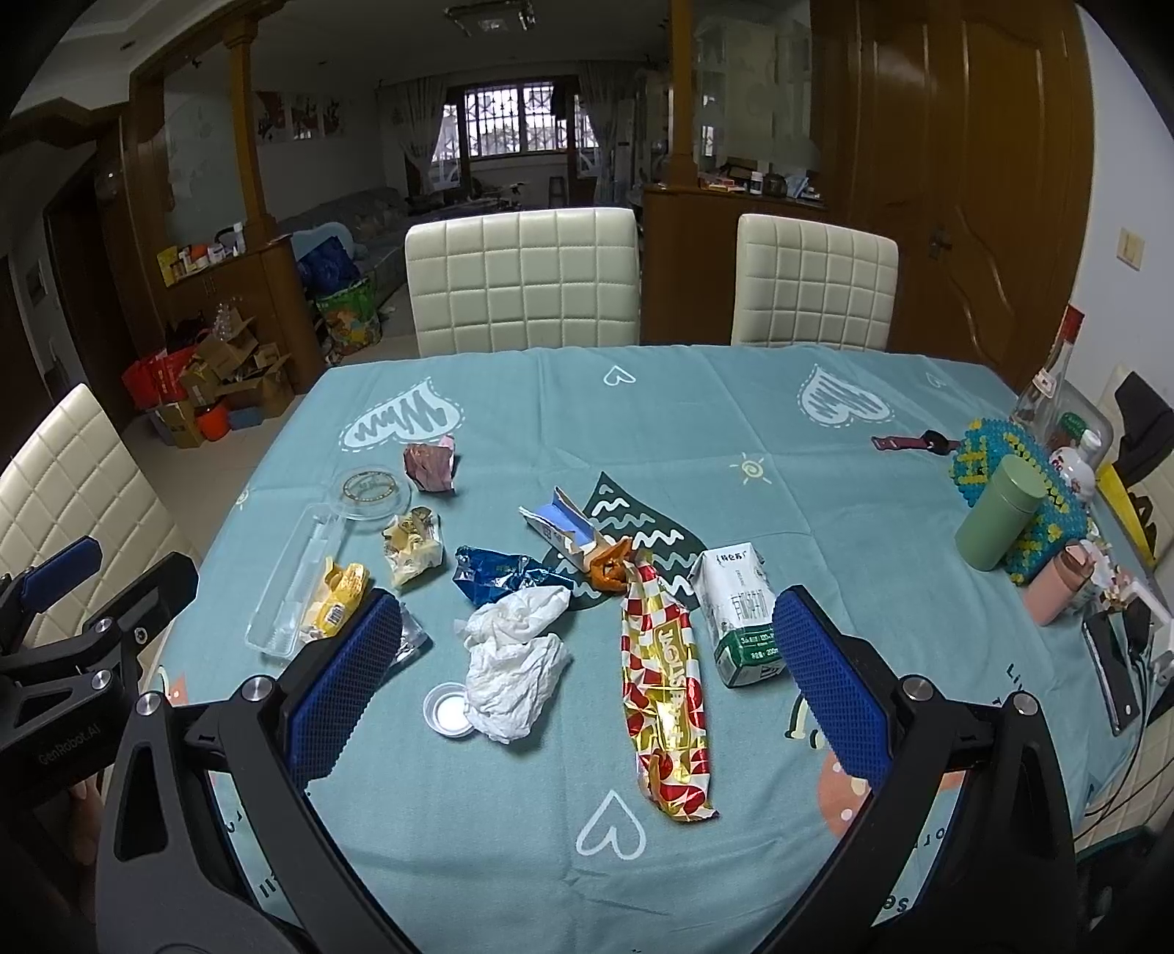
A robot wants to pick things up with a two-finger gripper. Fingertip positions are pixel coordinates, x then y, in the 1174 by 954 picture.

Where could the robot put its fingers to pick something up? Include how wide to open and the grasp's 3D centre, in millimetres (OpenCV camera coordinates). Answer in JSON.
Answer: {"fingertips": [[457, 655], [577, 640]], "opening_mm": 89, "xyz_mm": [-50, 129, 310]}

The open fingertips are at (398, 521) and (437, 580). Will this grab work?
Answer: Yes

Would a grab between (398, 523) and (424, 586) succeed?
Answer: Yes

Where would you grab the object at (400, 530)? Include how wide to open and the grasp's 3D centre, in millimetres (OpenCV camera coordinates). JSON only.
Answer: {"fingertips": [[384, 581], [450, 551]], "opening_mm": 65, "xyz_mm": [-146, 83, 368]}

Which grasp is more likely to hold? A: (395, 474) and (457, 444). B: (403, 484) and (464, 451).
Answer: B

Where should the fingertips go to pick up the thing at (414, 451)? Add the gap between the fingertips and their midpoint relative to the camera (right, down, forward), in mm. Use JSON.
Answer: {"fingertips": [[395, 478], [467, 460]], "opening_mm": 73, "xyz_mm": [-148, -2, 420]}

